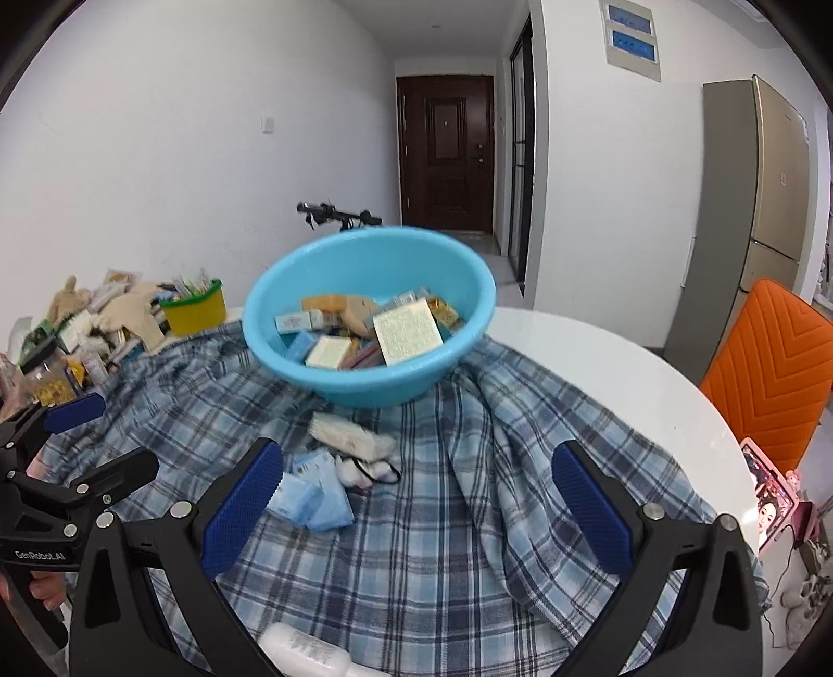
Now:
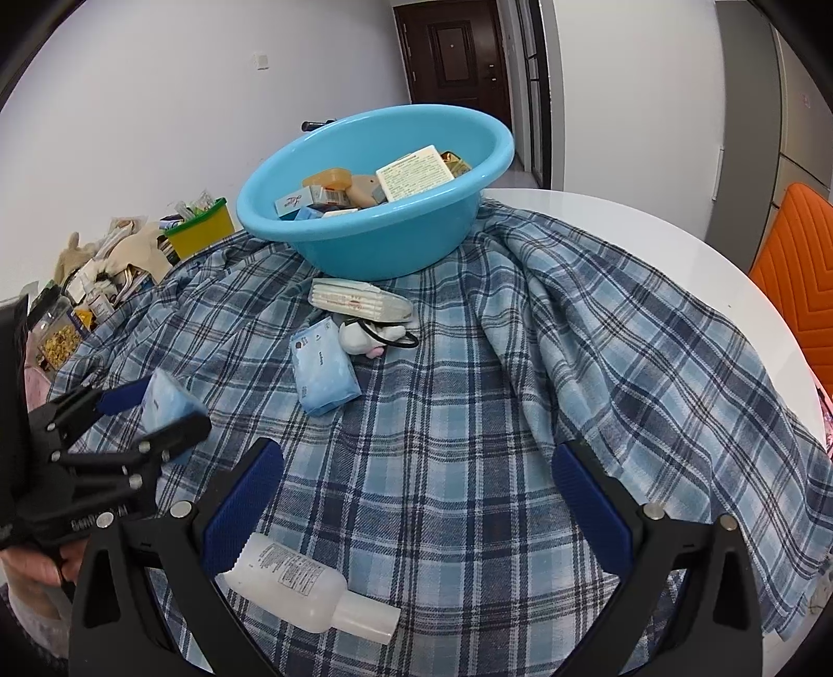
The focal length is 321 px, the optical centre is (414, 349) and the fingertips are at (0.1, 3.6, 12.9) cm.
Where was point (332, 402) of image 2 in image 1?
[332, 525]
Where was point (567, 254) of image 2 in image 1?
[530, 399]
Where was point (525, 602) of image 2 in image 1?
[479, 669]
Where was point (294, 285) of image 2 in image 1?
[291, 404]
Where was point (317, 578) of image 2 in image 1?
[332, 655]
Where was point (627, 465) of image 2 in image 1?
[559, 578]
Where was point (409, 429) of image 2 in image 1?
[393, 550]
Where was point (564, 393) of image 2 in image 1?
[512, 531]
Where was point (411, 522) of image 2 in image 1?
[395, 617]
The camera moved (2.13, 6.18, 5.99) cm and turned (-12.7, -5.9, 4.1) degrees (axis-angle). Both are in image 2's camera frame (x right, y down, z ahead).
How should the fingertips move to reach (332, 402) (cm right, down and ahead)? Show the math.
Same point in image 1: (332, 525)
Lens distortion: too large to triangulate
Depth by eye ≈ 21.2 cm
Right of the camera ≈ -5.6 cm
Down from the camera ≈ 3.6 cm
Offset = (right, down, depth) - fingertips = (-5.6, 3.6, 21.2) - (0.1, 3.6, 12.9) = (-5.7, 0.0, 8.3) cm
Is that point where the fingertips would close? no
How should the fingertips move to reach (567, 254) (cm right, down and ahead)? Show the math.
Same point in image 1: (530, 399)
Lens distortion: too large to triangulate
Depth by eye ≈ 27.6 cm
Right of the camera ≈ 14.8 cm
Down from the camera ≈ -9.1 cm
Offset = (right, down, depth) - fingertips = (14.8, -9.1, 27.6) - (0.1, 3.6, 12.9) = (14.7, -12.7, 14.7) cm
Is that point where the fingertips would close? no
